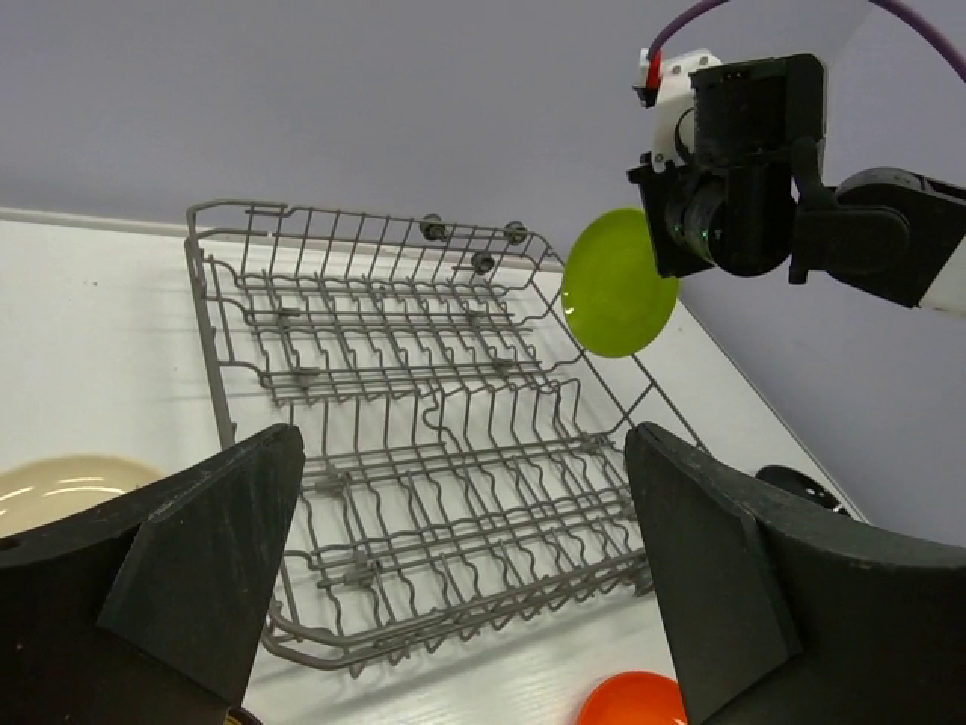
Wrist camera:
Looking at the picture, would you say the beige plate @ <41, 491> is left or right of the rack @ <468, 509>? left
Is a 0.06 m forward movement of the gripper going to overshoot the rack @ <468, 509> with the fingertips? no
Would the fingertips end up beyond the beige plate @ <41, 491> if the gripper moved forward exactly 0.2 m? yes
